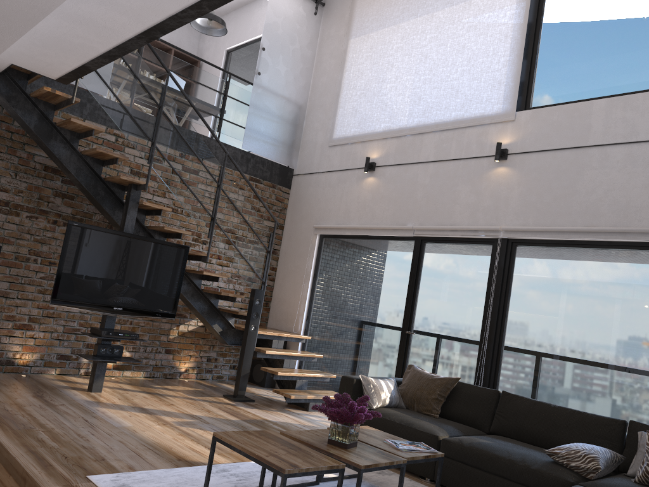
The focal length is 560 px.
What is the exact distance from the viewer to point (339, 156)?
7.21m

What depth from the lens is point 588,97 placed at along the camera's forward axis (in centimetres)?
506

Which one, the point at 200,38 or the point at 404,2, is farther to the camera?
the point at 200,38

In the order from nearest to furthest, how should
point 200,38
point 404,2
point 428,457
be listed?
point 428,457 → point 404,2 → point 200,38

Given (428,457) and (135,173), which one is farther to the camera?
(135,173)

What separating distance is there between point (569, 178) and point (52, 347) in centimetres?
527

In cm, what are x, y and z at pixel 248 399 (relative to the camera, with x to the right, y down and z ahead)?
(-82, 159, 605)

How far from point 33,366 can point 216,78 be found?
3.93 m

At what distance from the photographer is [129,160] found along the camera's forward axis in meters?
6.22

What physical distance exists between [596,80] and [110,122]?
15.9 ft

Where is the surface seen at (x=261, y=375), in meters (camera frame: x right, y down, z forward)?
(-0.81, 1.59, 7.21)

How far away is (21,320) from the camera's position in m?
5.54

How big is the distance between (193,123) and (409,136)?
5154 millimetres

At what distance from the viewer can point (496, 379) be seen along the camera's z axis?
5191 mm

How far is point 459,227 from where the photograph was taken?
565 centimetres

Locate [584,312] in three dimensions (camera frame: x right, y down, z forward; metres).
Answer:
(2.20, 0.51, 4.76)

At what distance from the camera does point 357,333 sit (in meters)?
6.53

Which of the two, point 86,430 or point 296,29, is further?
point 296,29

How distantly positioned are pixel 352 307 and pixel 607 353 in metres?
2.88

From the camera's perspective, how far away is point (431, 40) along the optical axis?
6427 millimetres

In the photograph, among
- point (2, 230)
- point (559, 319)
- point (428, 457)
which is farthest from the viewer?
point (2, 230)

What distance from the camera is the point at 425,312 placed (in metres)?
5.92

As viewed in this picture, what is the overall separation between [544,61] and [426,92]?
1.32 metres
